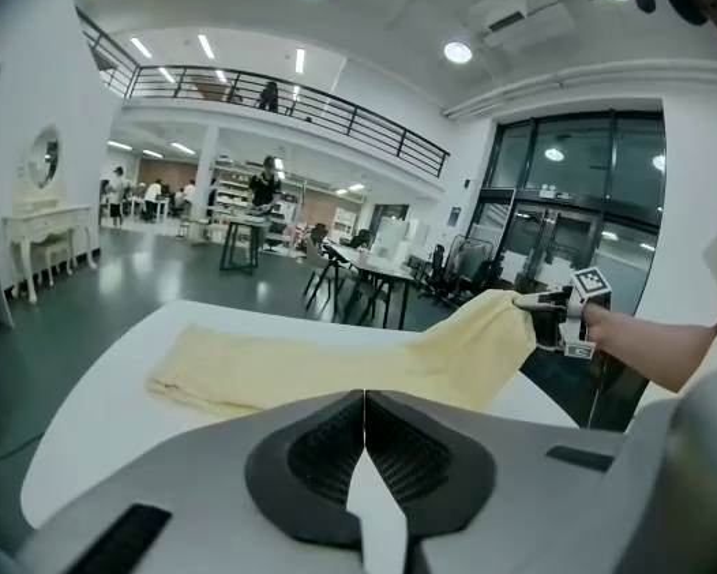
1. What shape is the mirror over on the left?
The mirror on the left is oval.
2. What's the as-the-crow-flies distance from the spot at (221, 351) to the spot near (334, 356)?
0.26 m
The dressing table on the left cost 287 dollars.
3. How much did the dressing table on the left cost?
287 dollars
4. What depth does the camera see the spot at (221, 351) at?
0.37 m
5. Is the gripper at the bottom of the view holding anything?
No, its black jaws at the bottom of the view aren't holding anything.
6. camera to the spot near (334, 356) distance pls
0.49 m
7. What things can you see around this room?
I can see a yellow cloth on a white table, a gripper, a mirror with a dressing table, chairs, more tables, people, a railed balcony and large glass doors.
